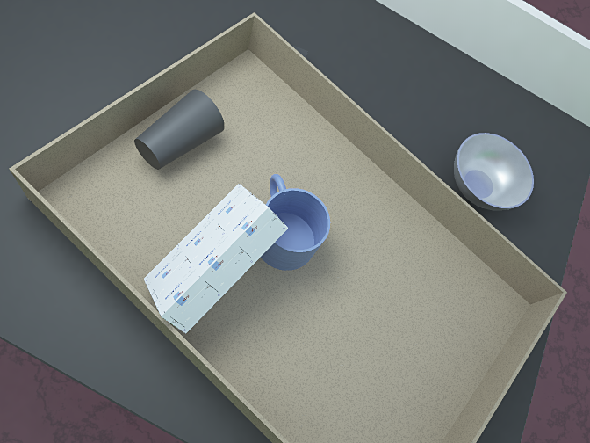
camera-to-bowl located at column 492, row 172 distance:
813 mm
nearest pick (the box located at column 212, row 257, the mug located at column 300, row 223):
the box
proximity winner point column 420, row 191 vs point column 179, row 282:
point column 179, row 282
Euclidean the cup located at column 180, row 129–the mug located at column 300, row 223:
205 mm
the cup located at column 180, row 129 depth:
657 mm
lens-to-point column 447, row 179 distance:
796 mm
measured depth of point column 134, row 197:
673 mm
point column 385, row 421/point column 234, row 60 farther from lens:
point column 234, row 60
